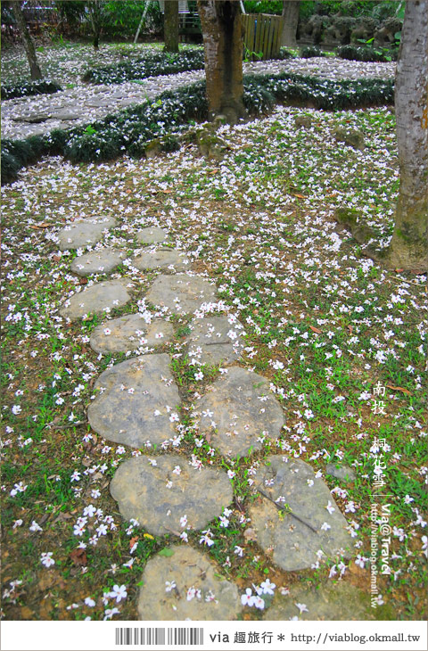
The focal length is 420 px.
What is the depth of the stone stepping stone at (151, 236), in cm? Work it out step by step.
Edges: (136, 238), (166, 234)
True size ~ 28.9 cm
Size in pixels = sqrt((166 - 136)**2 + (238 - 234)**2) = 30 px
Depth = focal length * true size / size in pixels = 420 * 28.9 / 30 = 404.6 cm
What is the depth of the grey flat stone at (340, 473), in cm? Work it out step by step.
Edges: (325, 469), (356, 476)
True size ~ 15.7 cm
Size in pixels = sqrt((356 - 325)**2 + (476 - 469)**2) = 32 px
Depth = focal length * true size / size in pixels = 420 * 15.7 / 32 = 206.1 cm
